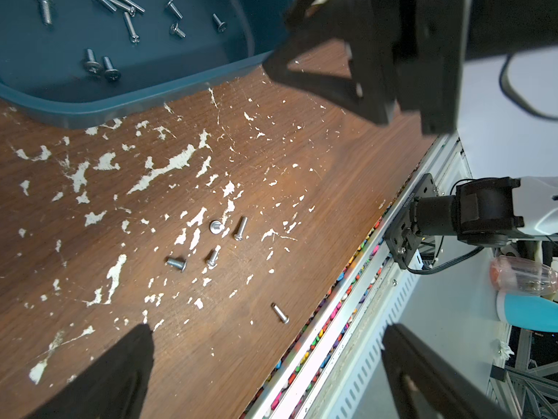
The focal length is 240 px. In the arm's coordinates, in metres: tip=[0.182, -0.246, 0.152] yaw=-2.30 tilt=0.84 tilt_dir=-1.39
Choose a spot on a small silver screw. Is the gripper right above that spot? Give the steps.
Small silver screw: at (179, 263)
Going straight down, the gripper lands at: (173, 284)
Gap right in the picture ≈ 0.002 m
Gap up in the picture ≈ 0.017 m
Picture right, in the arm's axes = (cos(yaw), sin(yaw)) = (cos(-2.30), sin(-2.30)) = (-0.666, -0.746)
Picture up, in the arm's axes = (-sin(yaw), cos(yaw)) = (0.746, -0.666)
Move = gap right × picture right + gap up × picture up = 0.002 × (-0.666, -0.746) + 0.017 × (0.746, -0.666) = (0.011, -0.013) m
New position = tip + move = (0.182, -0.246) + (0.011, -0.013) = (0.193, -0.259) m
Length of the move = √(0.011² + (-0.013)²) = 0.017 m
Lined up (within 0.02 m)? 0.017 < 0.02, so yes
